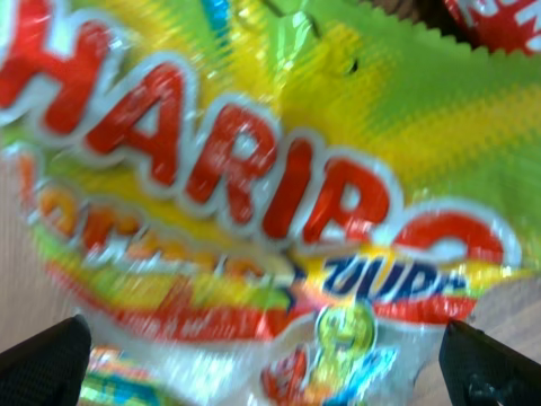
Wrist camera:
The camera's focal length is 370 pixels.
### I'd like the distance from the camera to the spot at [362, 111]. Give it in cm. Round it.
8 cm

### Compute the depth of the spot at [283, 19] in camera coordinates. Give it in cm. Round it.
8 cm

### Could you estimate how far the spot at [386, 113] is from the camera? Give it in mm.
84 mm

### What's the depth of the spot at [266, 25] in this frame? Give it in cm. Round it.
8 cm

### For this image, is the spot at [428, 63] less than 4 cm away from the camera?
nope

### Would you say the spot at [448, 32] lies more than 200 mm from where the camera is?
nope

